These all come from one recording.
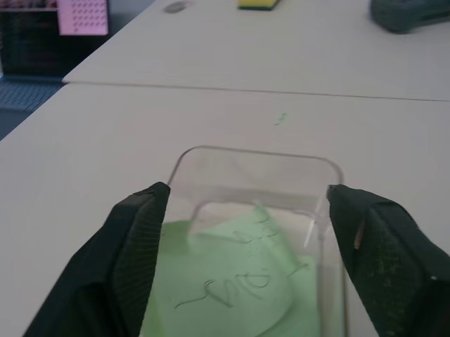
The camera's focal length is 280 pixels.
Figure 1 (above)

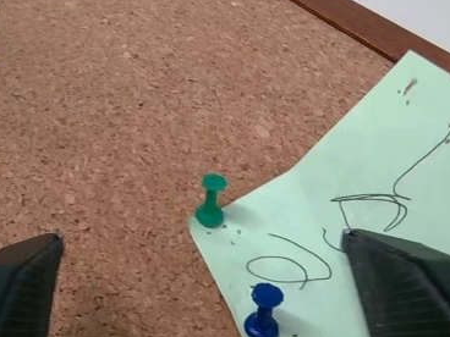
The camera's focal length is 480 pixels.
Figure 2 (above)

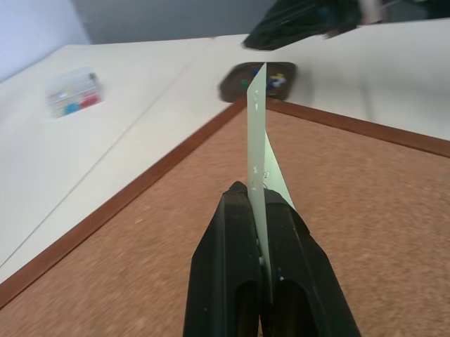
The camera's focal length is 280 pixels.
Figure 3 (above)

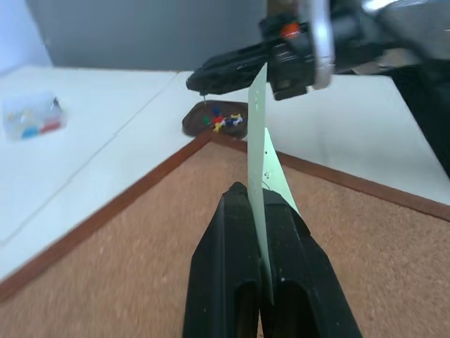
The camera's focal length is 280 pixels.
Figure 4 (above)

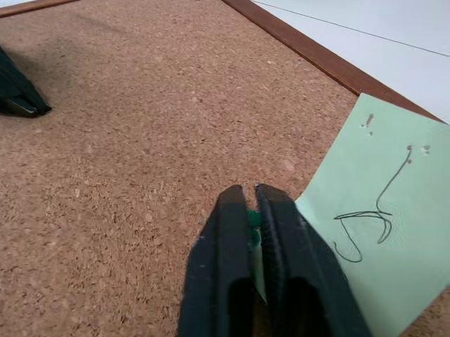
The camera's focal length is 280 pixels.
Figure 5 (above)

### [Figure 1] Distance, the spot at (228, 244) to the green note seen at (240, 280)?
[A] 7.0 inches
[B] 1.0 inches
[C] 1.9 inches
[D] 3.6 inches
[B] 1.0 inches

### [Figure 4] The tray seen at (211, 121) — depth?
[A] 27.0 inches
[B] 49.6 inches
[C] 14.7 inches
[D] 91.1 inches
[C] 14.7 inches

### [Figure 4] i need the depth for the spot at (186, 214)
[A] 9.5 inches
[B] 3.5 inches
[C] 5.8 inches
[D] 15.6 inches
[A] 9.5 inches

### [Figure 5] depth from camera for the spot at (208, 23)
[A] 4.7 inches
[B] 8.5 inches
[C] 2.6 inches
[B] 8.5 inches

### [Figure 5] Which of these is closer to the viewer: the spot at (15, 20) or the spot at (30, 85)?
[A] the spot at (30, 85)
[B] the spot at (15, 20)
[A] the spot at (30, 85)

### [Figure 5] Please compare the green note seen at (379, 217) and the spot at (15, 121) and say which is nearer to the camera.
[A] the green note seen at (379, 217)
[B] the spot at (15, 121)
[A] the green note seen at (379, 217)

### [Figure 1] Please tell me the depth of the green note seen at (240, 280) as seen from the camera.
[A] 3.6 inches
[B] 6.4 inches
[B] 6.4 inches

